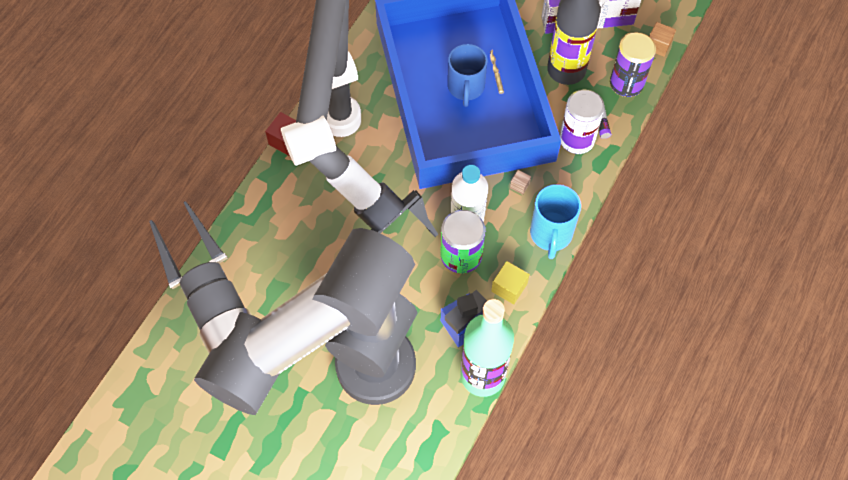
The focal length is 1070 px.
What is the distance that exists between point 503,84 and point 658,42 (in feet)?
1.011

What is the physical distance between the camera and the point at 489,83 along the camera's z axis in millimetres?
2049

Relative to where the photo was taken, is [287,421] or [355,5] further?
[355,5]

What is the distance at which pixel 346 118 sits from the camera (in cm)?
197.6

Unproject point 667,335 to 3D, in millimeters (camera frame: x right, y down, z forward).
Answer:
(624, 245, 2740)

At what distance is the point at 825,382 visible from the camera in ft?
8.818

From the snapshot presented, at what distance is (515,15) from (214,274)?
0.822m

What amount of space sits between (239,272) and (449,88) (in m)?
0.530

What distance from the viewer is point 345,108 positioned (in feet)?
6.381

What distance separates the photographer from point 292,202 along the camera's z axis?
6.371 ft

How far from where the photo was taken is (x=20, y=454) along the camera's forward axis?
8.546 feet

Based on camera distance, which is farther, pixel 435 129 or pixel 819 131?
pixel 819 131

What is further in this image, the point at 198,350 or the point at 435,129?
the point at 435,129

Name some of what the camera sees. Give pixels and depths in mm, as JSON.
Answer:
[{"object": "bottle", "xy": [469, 191], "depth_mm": 1805}, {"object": "can", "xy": [581, 121], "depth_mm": 1882}]

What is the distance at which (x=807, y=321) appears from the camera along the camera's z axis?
108.56 inches

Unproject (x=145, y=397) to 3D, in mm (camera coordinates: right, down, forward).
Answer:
(-465, 263, 1785)

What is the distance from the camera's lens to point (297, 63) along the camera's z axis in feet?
10.149

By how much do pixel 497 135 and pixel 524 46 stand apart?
174mm
